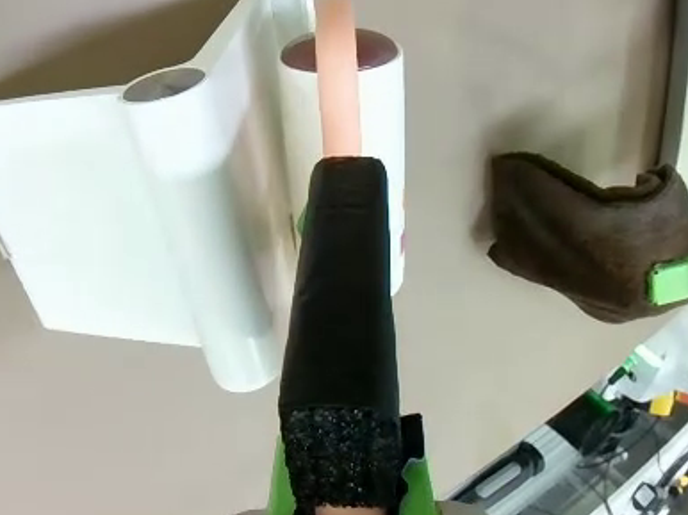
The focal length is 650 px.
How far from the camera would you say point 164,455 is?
329mm

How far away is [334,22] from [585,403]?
2.544 feet

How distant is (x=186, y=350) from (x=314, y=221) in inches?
7.48

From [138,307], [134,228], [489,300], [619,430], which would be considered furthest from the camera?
[619,430]

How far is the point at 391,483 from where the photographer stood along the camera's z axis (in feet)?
0.34

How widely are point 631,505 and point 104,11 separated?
1186mm

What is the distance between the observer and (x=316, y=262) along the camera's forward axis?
0.12 metres

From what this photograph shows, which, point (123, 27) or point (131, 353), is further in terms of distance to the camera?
point (131, 353)

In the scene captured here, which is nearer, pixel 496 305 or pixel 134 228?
pixel 134 228

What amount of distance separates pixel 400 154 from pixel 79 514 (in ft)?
0.86

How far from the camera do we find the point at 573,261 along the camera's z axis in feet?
1.11

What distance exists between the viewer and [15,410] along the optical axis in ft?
0.87

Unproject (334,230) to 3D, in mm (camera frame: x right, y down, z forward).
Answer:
(-2, -5, 133)

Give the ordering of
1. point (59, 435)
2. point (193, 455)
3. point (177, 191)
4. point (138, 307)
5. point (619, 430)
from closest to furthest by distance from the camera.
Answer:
point (177, 191)
point (138, 307)
point (59, 435)
point (193, 455)
point (619, 430)

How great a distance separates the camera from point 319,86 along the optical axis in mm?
166

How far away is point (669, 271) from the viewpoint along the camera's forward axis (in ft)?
1.01

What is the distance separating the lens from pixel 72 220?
0.21 m

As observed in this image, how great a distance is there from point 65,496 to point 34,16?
0.24 metres

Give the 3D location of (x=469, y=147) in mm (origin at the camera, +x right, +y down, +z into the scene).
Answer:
(69, -60, 347)

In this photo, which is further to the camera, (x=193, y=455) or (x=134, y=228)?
(x=193, y=455)

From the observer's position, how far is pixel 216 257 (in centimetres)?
18.3

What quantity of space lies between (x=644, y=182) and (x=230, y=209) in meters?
0.24

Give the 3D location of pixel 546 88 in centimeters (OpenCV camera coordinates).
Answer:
(12.0, -9.9, 36.1)
